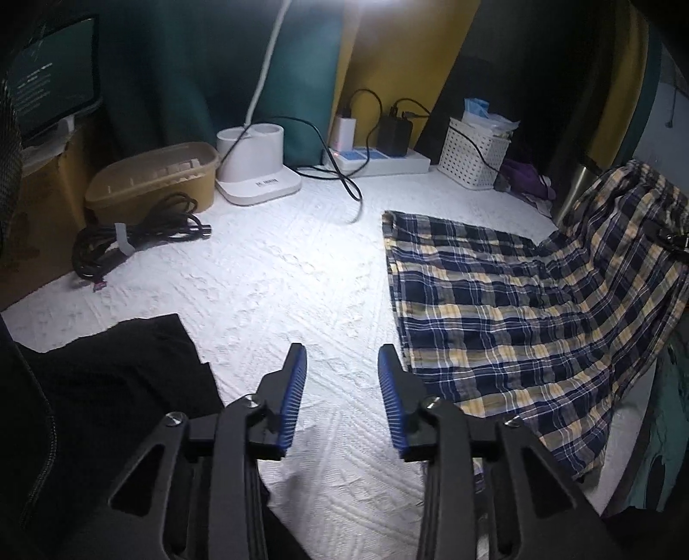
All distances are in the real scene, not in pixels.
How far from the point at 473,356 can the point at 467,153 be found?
15.12 inches

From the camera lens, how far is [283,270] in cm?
22.4

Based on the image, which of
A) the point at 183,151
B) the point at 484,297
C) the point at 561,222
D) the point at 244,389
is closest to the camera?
the point at 244,389

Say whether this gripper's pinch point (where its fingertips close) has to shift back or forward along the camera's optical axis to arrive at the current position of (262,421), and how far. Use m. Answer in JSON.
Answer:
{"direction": "back", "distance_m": 0.058}

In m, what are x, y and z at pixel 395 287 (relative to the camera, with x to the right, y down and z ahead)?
(0.046, 0.002, 0.223)

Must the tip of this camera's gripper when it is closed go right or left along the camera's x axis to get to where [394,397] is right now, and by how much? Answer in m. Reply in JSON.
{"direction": "right", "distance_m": 0.018}

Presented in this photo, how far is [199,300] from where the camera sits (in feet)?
0.61

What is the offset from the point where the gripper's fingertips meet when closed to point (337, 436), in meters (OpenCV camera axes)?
(-0.003, 0.054, 0.008)

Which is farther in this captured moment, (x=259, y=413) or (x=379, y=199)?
(x=379, y=199)

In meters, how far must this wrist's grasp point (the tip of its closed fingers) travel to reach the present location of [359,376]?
0.05

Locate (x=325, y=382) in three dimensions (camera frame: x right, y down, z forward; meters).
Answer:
(-0.011, 0.063, 0.162)

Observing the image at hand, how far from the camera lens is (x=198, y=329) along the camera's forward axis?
16.9cm

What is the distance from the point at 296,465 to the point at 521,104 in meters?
0.80

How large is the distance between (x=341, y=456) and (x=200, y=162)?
0.991ft

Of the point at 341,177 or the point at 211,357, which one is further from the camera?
the point at 341,177

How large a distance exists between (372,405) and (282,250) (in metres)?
0.16

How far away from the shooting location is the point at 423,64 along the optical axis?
0.30m

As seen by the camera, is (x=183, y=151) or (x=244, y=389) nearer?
(x=244, y=389)

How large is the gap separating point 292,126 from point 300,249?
0.647 ft

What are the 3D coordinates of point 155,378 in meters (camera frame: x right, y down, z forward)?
(-0.109, 0.054, 0.118)

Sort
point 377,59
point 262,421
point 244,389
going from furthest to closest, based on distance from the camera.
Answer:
1. point 377,59
2. point 244,389
3. point 262,421

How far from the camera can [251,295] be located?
0.655 feet

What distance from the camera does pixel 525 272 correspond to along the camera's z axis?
269 mm

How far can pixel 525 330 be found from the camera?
0.20 metres

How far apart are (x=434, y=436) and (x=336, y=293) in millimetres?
158

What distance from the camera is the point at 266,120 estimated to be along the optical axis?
29.7 centimetres

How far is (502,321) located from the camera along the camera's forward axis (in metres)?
0.21
